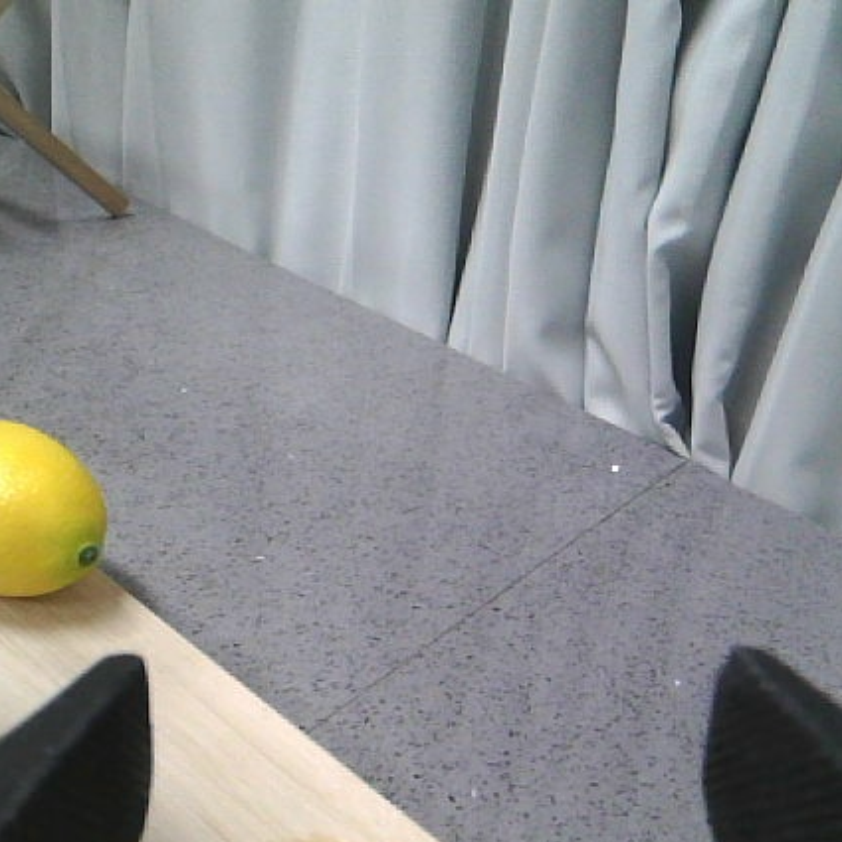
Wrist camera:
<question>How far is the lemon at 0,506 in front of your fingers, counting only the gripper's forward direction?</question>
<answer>0.227 meters</answer>
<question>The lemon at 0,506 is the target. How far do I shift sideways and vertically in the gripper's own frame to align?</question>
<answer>0.158 meters left, then 0.070 meters down</answer>
